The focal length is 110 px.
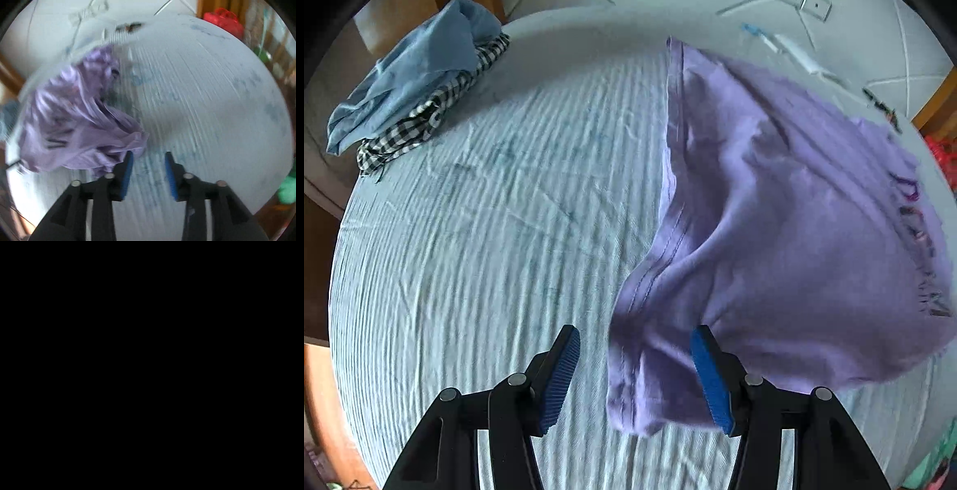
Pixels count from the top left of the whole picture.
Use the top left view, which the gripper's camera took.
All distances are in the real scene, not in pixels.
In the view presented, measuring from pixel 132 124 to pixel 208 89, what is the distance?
181mm

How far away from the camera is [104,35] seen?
1.201ft

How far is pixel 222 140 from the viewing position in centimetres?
18.0

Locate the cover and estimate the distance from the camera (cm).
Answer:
(212, 111), 20.1 cm

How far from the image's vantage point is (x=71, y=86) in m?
0.258

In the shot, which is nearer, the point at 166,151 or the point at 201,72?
the point at 166,151

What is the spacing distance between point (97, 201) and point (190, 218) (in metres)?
0.055

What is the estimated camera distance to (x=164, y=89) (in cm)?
22.8

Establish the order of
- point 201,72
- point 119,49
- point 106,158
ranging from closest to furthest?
point 106,158 < point 201,72 < point 119,49

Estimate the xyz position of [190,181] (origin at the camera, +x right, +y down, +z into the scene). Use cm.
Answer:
(3.1, 4.0, 7.1)

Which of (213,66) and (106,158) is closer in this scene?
(106,158)

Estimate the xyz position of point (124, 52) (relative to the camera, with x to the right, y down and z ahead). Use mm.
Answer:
(-73, -225, 292)

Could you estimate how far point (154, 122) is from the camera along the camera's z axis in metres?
0.207

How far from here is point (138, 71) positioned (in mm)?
255

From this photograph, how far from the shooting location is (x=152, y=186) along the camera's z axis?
17.1cm

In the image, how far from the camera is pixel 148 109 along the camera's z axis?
21.7cm

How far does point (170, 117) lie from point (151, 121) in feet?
0.116

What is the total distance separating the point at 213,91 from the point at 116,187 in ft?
0.830
